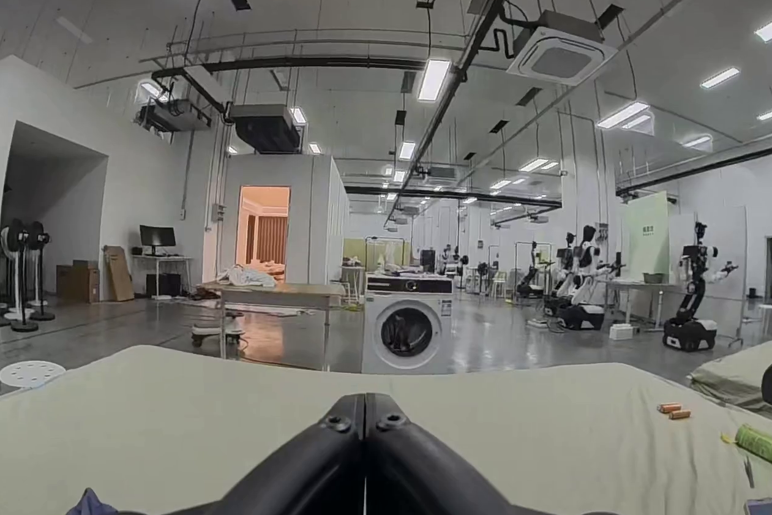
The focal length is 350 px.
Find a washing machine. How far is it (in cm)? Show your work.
Pixel: (407, 309)
Edges: (364, 322), (451, 326)
Apparent size = sqrt((451 - 364)^2 + (326 - 322)^2) = 87 px
Real size ≈ 59.4 cm
Depth = focal length * real size / apparent size = 350 * 59.4 / 87 = 239.0 cm
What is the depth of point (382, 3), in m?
5.131
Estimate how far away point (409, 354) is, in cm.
233.8
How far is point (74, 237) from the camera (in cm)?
444.2
